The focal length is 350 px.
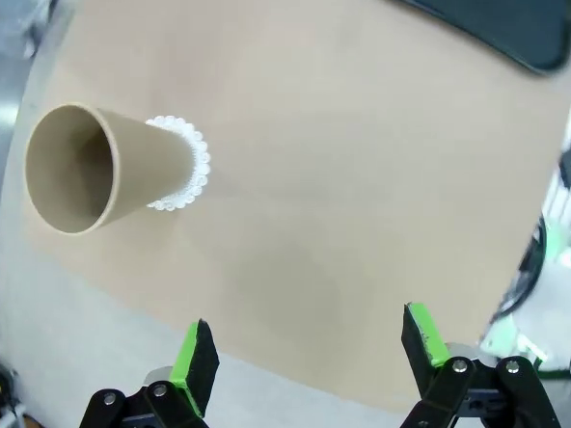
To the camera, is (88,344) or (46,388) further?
(46,388)

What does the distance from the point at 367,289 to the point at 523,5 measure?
0.37 metres

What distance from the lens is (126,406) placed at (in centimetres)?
8.7

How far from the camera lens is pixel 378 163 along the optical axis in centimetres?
32.8

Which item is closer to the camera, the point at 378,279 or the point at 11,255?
the point at 378,279

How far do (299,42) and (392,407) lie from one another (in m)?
0.42

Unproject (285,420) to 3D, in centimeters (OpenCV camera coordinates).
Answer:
(0.3, 89.0, 132.3)

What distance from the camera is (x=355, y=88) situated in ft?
1.04

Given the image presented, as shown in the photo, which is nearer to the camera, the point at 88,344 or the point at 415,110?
the point at 415,110

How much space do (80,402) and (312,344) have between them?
6.094 feet

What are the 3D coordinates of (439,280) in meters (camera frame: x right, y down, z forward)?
(0.162, 0.069, 0.339)

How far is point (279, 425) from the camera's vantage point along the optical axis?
1.33 meters

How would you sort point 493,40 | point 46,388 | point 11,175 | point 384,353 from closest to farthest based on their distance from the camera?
1. point 493,40
2. point 384,353
3. point 11,175
4. point 46,388

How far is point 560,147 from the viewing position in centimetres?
30.1

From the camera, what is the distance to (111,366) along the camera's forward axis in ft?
4.65

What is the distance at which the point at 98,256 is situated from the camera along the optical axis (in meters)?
0.37

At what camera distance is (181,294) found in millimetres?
369

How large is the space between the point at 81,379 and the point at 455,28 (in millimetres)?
2007

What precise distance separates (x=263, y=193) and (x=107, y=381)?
1.63 meters

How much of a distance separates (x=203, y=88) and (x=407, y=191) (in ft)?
0.75

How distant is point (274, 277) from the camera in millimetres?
356

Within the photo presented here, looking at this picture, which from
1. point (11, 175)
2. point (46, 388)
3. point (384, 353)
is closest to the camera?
point (384, 353)

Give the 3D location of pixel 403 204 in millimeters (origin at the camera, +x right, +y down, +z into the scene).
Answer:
(116, -9, 331)
